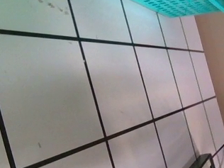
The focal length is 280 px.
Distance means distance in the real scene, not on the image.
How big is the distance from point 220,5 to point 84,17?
0.18 m

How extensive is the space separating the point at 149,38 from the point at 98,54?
0.13 meters

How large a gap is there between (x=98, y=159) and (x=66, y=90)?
68mm

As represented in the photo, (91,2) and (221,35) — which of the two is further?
(221,35)

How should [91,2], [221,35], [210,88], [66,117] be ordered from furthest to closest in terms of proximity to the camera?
1. [221,35]
2. [210,88]
3. [91,2]
4. [66,117]

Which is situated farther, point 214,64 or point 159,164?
point 214,64

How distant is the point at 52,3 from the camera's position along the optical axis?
0.27 meters

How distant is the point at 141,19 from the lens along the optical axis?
40.0 cm

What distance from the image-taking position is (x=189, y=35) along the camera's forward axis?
0.55 metres

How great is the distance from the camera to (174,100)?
41.6 centimetres

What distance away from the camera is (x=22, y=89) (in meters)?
0.21

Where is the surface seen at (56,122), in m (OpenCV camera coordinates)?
(-0.044, 0.032, 0.230)

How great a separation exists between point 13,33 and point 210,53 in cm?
53.2

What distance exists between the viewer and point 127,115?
31.0 cm

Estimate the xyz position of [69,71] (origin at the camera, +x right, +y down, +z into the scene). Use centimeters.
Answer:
(-3.7, -1.0, 25.8)

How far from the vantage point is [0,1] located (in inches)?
8.74

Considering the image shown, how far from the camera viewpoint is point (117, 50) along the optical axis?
329mm

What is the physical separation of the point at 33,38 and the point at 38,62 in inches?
0.80

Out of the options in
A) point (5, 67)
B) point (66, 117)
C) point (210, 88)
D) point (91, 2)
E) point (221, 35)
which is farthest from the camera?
point (221, 35)

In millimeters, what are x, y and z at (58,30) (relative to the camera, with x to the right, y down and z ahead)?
(-47, -48, 262)

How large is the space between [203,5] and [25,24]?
261mm

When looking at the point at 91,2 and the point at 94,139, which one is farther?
the point at 91,2

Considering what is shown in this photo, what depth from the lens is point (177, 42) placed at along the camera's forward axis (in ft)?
1.59
